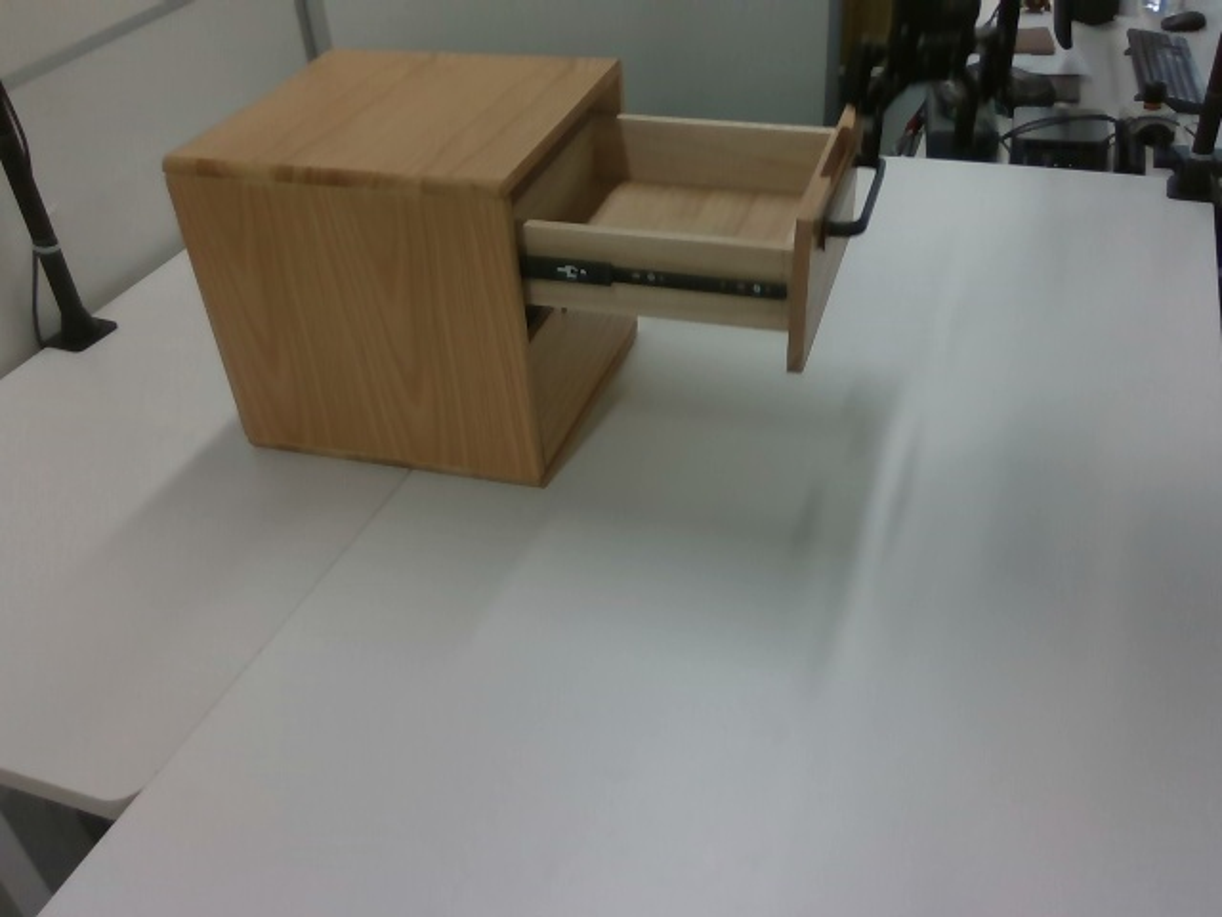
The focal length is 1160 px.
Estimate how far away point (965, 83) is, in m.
1.023
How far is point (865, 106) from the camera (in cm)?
101.3
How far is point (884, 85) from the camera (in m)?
1.019
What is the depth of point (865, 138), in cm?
103.7
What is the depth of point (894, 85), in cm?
100.7
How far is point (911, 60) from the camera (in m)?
1.003
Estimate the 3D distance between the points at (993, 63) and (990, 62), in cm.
0.6
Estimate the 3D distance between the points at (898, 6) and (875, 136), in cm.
10.9
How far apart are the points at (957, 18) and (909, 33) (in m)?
0.041
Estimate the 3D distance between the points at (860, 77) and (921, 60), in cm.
5.4
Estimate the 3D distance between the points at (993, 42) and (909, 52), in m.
0.082
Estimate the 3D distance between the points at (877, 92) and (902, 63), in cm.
3.5
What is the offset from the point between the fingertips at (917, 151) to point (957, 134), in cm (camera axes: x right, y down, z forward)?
3.9, -1.8, 0.8
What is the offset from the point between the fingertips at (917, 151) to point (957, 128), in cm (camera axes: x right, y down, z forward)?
3.8, -2.3, 0.6
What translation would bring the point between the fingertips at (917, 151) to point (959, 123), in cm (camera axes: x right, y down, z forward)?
3.9, -2.7, 0.2
